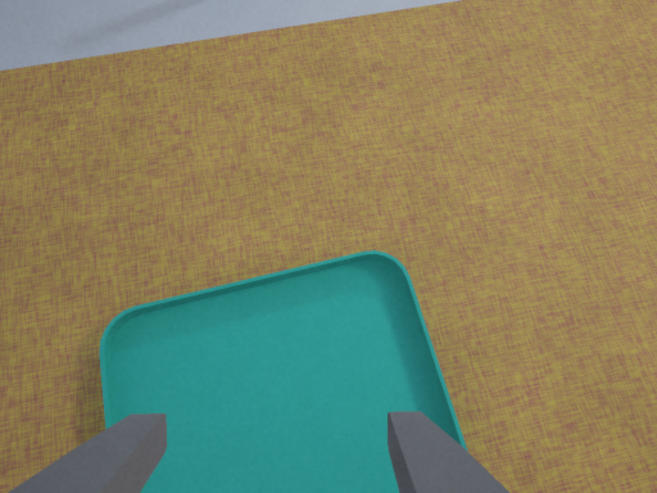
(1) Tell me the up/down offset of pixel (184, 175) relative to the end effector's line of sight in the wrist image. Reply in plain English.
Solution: 7.9 cm up in the tool frame.
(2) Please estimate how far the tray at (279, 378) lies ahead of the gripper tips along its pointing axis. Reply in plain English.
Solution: 27.5 cm more.
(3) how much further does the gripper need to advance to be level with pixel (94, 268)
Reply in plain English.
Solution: Looks like 31.8 cm.
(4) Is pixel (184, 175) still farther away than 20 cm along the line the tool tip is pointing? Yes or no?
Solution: Yes
